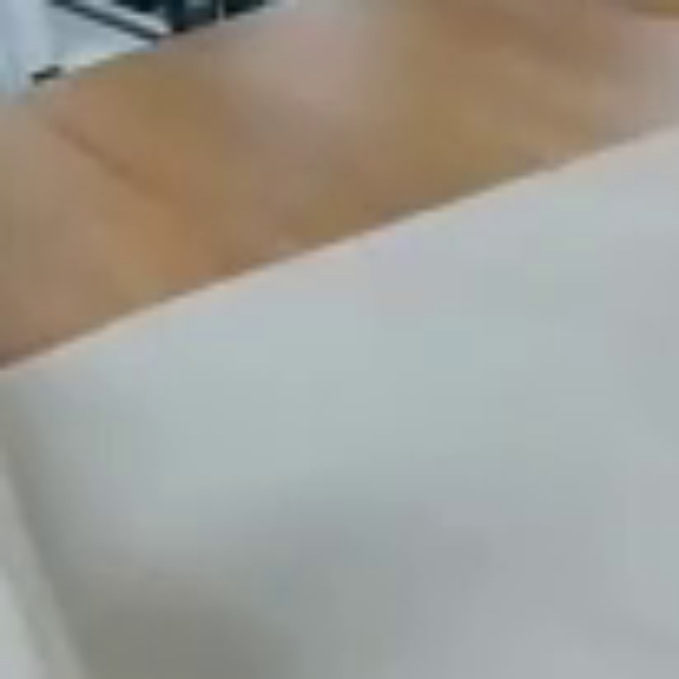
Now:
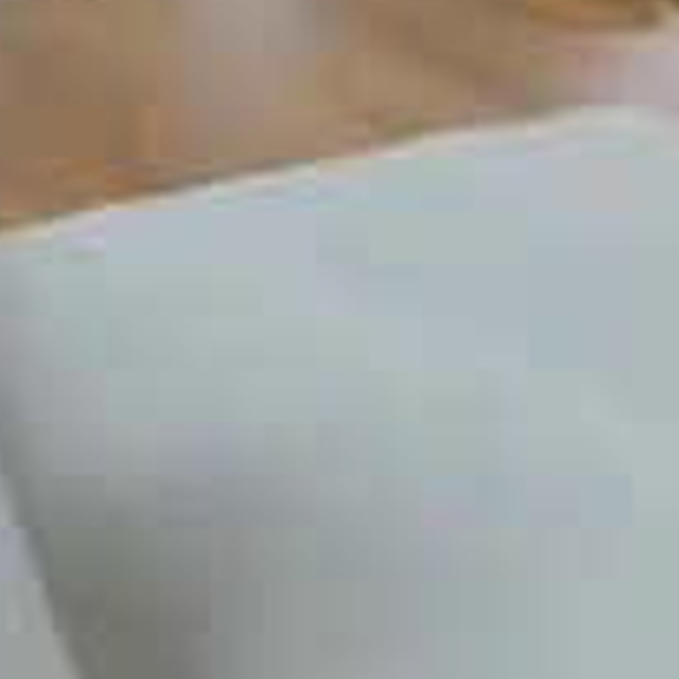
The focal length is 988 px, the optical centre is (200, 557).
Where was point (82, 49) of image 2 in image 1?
[271, 94]
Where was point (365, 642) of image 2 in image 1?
out of view
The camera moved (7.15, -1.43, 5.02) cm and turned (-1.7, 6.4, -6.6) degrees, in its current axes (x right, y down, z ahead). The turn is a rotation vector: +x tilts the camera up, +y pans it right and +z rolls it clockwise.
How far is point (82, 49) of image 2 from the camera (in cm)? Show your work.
In image 1: (271, 94)
Lens distortion: too large to triangulate
Depth ≈ 46.9 cm
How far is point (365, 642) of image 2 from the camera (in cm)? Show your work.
In image 1: out of view, so can't triangulate
Depth ≈ 21.1 cm
